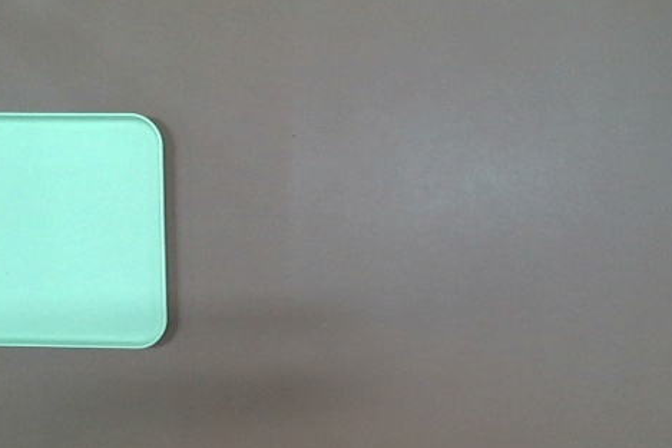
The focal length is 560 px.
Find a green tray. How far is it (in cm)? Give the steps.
Pixel: (29, 215)
Edge pixels: (28, 115), (28, 345)
Size in pixels = 345 - 115 = 230 px
True size ~ 26.5 cm
Depth = focal length * true size / size in pixels = 560 * 26.5 / 230 = 64.5 cm
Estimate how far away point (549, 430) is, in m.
0.65
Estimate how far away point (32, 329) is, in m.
0.65
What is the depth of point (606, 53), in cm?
59.8
